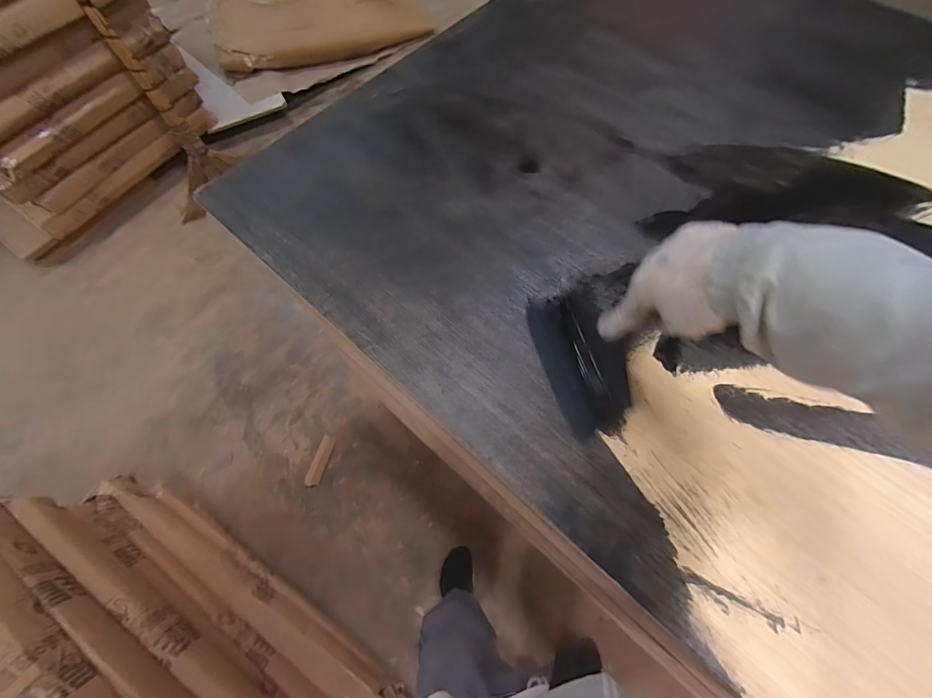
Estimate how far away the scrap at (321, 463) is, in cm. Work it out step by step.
Opposite edges: (331, 436), (309, 487)
Physical span ≈ 19.5 cm
Span in pixels = √((331 - 309)² + (487 - 436)²) = 56 px
Focal length ≈ 400 px
Depth = focal length × physical span / span in pixels = 400 × 19.5 / 56 = 139.3 cm
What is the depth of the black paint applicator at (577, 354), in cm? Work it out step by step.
Opposite edges: (562, 292), (613, 430)
Physical span ≈ 17.6 cm
Span in pixels = √((613 - 562)² + (430 - 292)²) = 147 px
Depth = focal length × physical span / span in pixels = 400 × 17.6 / 147 = 47.9 cm
